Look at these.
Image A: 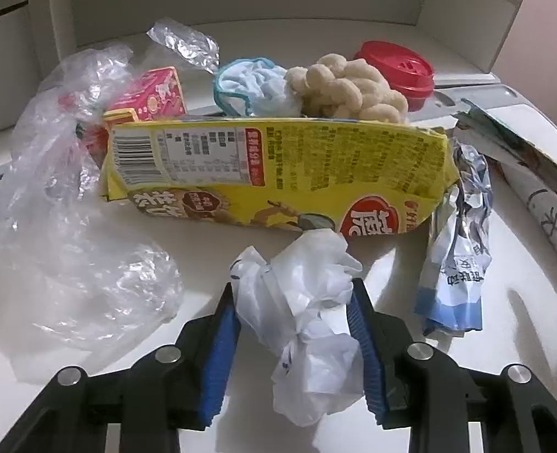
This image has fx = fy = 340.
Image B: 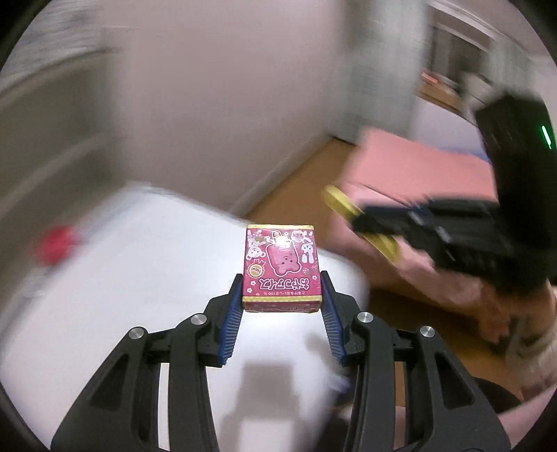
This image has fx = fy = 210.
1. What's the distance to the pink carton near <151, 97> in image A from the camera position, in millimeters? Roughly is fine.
151
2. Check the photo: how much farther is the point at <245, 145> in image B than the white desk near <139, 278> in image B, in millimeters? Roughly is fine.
818
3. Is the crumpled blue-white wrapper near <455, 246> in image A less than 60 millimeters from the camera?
No
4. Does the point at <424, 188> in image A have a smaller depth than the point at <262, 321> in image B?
Yes
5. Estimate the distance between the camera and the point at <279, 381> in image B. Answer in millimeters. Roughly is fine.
161
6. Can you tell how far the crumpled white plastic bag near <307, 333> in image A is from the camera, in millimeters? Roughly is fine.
97
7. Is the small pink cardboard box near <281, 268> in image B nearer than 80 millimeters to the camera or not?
No
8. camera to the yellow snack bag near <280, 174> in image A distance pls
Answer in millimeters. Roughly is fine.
122
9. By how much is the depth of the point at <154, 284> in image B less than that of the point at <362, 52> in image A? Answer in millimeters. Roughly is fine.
51
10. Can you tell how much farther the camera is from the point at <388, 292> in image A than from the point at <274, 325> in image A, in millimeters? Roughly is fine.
51
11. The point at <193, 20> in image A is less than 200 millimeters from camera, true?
No
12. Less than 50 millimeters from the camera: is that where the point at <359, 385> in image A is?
No
